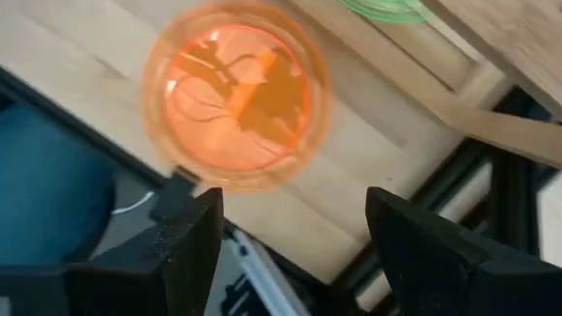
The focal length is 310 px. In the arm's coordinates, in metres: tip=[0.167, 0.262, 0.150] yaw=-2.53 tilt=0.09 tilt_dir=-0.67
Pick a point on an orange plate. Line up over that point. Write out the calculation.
Orange plate: pixel (236, 95)
Spot straight below the gripper: (287, 118)
Error right in the picture: about -0.041 m
Error up in the picture: about 0.019 m
Picture right, in the arm's axes = (cos(yaw), sin(yaw)) = (cos(-2.53), sin(-2.53)) = (-0.819, -0.574)
Picture up, in the arm's axes = (-sin(yaw), cos(yaw)) = (0.574, -0.819)
Move = error right * picture right + error up * picture up = -0.041 * (-0.819, -0.574) + 0.019 * (0.574, -0.819) = (0.044, 0.008) m
Goal = tip + move = (0.167, 0.262) + (0.044, 0.008) = (0.211, 0.270) m
Length of the move = sqrt(0.044^2 + 0.008^2) = 0.045 m
Already lined up (within 0.02 m)? 0.045 >= 0.02, so no
